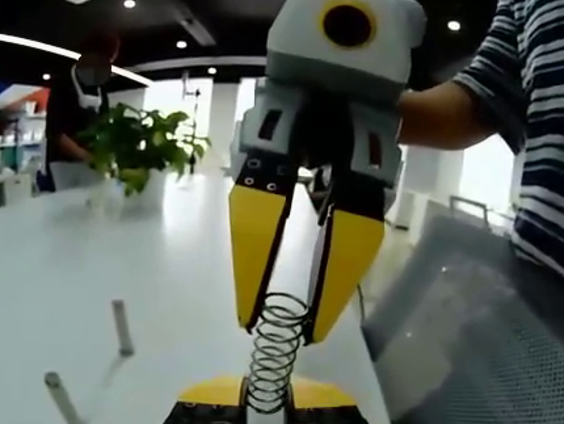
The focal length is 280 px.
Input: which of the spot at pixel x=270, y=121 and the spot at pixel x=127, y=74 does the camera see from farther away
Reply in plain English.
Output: Checking the spot at pixel x=270, y=121 against the spot at pixel x=127, y=74, the farther from the camera turns out to be the spot at pixel x=127, y=74.
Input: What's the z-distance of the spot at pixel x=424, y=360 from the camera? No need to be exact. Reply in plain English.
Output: The spot at pixel x=424, y=360 sits 0.22 m from the camera.
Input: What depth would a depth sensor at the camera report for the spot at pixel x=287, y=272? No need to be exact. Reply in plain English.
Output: The spot at pixel x=287, y=272 is at a depth of 0.45 m.
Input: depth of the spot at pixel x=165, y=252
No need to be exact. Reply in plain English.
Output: The spot at pixel x=165, y=252 is at a depth of 0.47 m.
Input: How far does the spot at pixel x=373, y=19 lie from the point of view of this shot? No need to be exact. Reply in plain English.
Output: The spot at pixel x=373, y=19 sits 0.11 m from the camera.
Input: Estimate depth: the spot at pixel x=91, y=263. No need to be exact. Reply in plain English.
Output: Seen from the camera, the spot at pixel x=91, y=263 lies at a depth of 0.38 m.
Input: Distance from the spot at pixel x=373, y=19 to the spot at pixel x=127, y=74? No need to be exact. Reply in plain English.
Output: The distance from the spot at pixel x=127, y=74 to the spot at pixel x=373, y=19 is 6.06 m.
